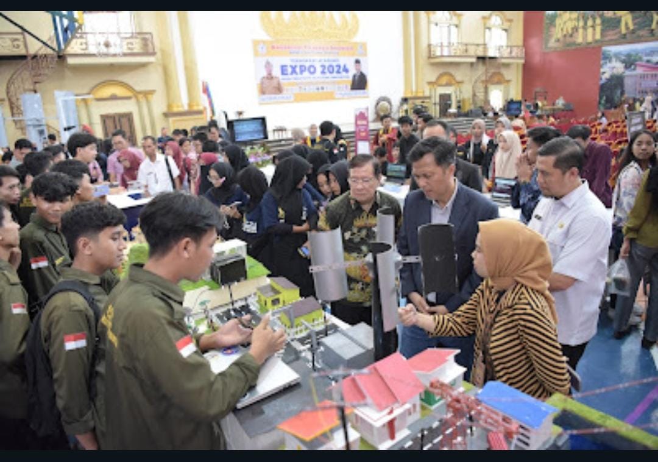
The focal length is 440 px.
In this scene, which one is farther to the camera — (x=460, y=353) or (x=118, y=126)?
(x=118, y=126)

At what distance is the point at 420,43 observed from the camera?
17.2m

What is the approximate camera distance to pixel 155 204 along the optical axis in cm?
125

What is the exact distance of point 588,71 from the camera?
18344 millimetres

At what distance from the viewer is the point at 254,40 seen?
13.9 metres

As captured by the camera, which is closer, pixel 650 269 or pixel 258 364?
pixel 258 364

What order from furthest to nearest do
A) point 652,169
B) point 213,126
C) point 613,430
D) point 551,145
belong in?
point 213,126 → point 652,169 → point 551,145 → point 613,430

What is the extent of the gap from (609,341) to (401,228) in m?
2.11

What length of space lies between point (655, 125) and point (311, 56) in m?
10.3

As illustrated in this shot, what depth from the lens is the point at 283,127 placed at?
47.5ft

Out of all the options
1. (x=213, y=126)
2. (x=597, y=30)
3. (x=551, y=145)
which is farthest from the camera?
(x=597, y=30)

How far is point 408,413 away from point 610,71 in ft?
69.3

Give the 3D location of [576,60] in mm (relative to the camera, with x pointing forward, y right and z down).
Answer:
(18609, 10570, -7281)

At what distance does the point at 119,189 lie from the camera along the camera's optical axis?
5418 mm

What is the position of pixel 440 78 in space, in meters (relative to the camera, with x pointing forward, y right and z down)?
(18.28, 4.69, -6.41)

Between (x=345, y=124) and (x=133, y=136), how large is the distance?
7359mm

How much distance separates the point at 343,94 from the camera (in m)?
16.1

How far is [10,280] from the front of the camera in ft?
5.93

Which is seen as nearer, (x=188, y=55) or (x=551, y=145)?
(x=551, y=145)

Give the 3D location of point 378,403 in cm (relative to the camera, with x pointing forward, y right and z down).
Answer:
(115, 13, 46)

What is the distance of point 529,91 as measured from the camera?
20766mm

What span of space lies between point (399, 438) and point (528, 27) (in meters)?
22.9

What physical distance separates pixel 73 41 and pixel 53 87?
1321 mm
